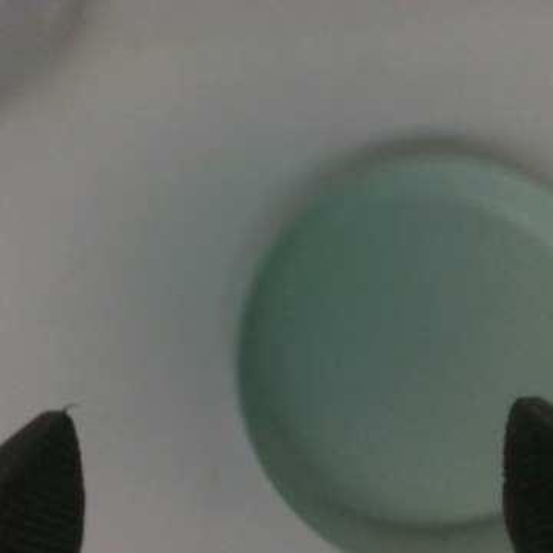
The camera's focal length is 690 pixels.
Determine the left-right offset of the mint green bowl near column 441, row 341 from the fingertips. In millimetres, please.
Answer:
Approximately 74 mm right.
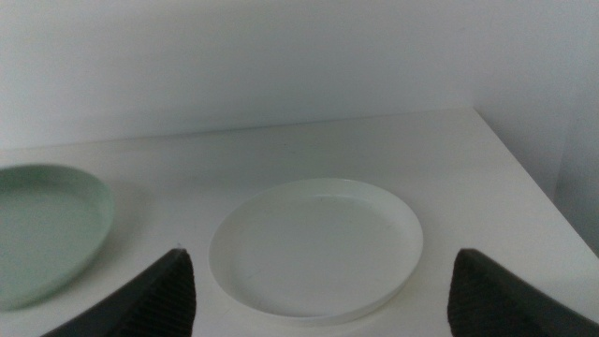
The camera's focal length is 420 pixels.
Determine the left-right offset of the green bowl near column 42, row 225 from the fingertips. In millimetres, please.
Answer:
Approximately 287 mm left.
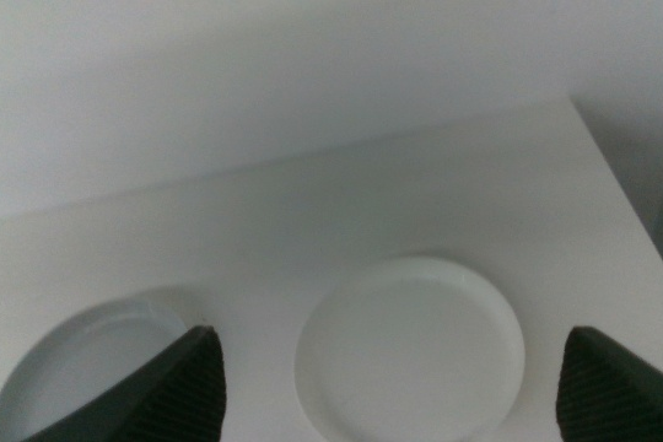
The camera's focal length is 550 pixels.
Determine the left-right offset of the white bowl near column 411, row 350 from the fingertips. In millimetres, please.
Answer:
Approximately 34 mm right.
